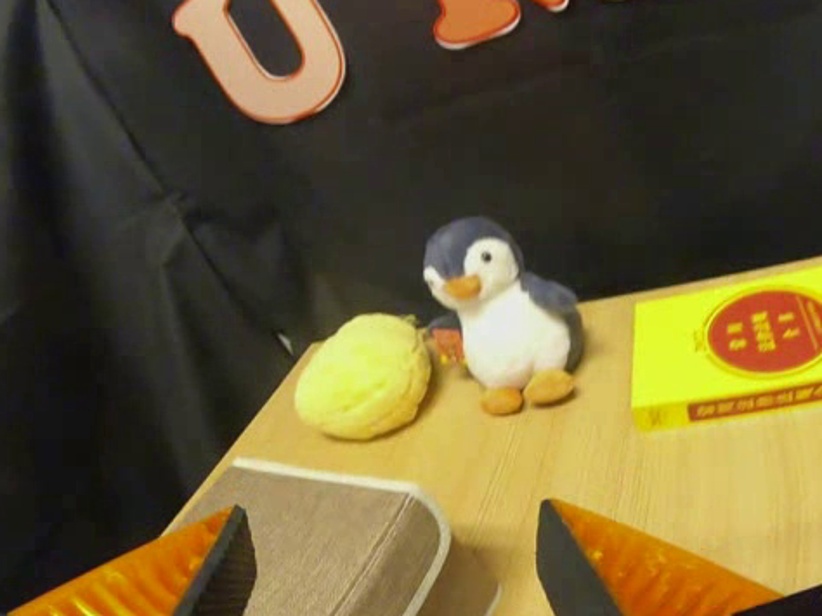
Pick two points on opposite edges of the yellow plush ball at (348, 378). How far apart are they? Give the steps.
Physical size ≈ 15.3 cm
Opposite edges: (295, 378), (430, 378)
Apparent size = 430 - 295 = 135 px
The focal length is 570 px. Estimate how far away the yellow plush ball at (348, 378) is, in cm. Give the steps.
Depth = focal length · physical size / apparent size = 570 · 15.3 / 135 = 64.6 cm
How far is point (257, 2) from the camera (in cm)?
74.2
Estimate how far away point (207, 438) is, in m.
1.06
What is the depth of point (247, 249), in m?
1.08
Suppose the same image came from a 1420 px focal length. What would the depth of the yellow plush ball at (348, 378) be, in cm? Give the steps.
Depth = focal length · physical size / apparent size = 1420 · 15.3 / 135 = 160.9 cm
